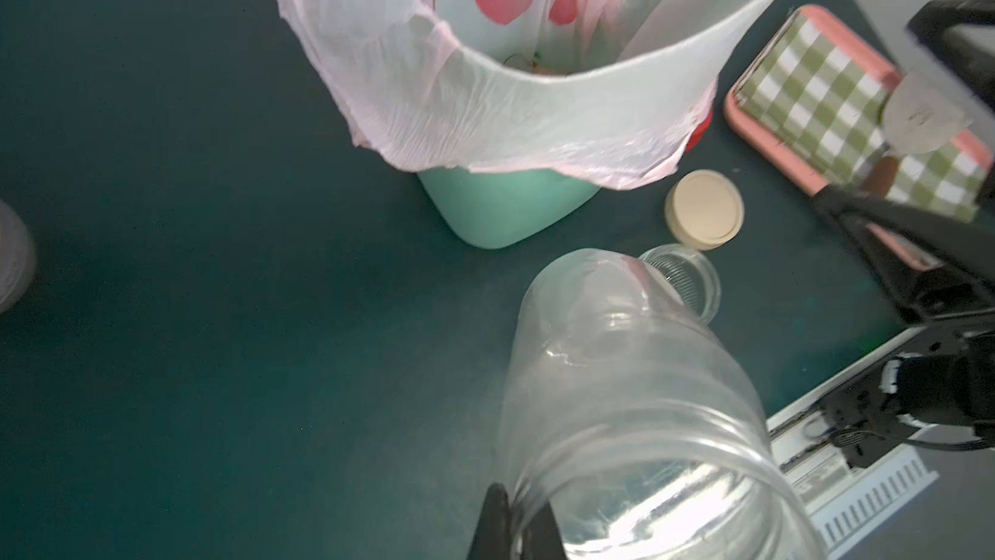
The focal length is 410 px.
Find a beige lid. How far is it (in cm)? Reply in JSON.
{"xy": [706, 203], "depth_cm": 43.3}
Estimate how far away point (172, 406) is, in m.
0.345
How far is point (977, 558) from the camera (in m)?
0.402
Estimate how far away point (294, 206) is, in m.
0.394
